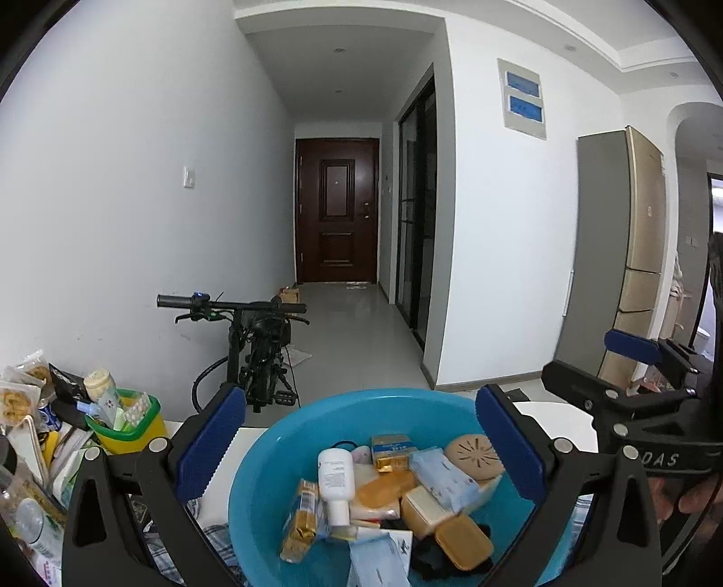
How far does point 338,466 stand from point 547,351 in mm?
1972

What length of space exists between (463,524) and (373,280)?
4077mm

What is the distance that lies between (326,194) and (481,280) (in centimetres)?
297.0

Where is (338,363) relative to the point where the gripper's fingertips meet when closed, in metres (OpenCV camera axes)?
(-0.168, 0.400, 1.908)

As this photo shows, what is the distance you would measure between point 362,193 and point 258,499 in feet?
13.133

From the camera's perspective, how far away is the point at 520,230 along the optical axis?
1.370m

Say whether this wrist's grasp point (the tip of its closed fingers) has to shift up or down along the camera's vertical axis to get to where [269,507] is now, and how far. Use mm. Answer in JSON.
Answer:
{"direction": "down", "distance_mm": 169}

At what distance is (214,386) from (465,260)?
1495mm

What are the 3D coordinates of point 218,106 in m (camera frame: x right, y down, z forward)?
(-0.761, -1.059, 1.050)

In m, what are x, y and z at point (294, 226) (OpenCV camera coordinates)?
(-0.974, -1.151, 3.887)

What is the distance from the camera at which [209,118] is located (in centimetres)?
100.3

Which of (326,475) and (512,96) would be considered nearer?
(326,475)

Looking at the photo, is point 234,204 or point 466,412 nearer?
point 466,412

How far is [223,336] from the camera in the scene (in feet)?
4.712

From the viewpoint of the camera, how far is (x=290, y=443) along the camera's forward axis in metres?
0.291

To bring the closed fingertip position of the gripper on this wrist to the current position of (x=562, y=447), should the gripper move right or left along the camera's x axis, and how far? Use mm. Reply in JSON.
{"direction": "right", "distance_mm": 61}

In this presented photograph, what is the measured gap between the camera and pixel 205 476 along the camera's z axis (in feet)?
0.220

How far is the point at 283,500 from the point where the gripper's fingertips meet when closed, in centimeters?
22.7

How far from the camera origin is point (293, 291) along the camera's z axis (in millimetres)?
2824

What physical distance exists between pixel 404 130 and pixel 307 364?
252.6 centimetres

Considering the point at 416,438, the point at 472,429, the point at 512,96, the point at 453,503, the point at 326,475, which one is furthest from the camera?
the point at 512,96

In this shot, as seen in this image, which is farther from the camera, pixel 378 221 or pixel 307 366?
pixel 378 221

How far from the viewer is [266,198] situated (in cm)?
230.3

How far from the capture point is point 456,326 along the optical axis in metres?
1.544

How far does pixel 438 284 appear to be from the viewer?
1.628m

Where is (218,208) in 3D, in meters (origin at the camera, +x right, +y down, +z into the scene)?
(-0.778, -0.526, 1.313)

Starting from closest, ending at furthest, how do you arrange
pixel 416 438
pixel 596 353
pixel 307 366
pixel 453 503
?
1. pixel 453 503
2. pixel 416 438
3. pixel 596 353
4. pixel 307 366
